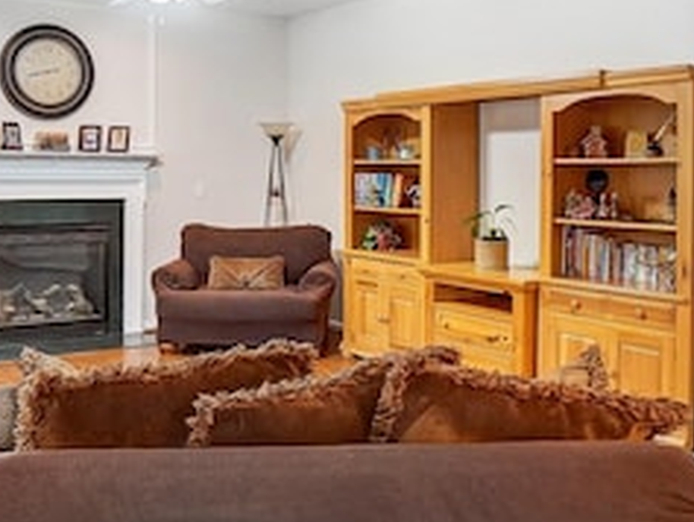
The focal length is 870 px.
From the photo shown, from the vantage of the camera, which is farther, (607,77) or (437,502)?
(607,77)

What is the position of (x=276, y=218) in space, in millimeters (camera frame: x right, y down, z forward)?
(-593, -371, 7236)

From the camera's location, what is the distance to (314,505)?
129cm

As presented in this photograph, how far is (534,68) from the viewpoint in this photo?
16.9 feet

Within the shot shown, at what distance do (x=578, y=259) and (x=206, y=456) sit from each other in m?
3.63

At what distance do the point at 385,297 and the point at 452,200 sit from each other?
32.0 inches

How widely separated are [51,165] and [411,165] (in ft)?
8.43

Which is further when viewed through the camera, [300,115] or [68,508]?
[300,115]

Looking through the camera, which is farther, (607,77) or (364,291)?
(364,291)

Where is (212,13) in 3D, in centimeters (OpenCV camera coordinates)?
(-108, -198, 673)

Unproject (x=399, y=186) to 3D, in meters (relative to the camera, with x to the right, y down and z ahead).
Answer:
(0.36, -0.52, 5.93)

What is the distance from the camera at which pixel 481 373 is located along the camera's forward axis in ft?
5.29

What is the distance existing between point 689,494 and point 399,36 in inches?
200

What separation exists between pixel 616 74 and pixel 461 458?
129 inches

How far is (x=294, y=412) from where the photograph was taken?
1.50 metres

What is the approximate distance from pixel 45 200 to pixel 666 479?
18.1 feet

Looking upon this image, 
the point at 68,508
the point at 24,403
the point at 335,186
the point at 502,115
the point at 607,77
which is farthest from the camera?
the point at 335,186

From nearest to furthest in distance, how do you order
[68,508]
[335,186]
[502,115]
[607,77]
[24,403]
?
[68,508]
[24,403]
[607,77]
[502,115]
[335,186]

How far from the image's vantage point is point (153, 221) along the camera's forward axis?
6.69 metres

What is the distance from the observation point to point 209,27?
6.73 meters

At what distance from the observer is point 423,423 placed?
155 centimetres

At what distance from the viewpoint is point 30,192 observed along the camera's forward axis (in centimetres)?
607

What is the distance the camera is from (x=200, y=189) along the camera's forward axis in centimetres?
687
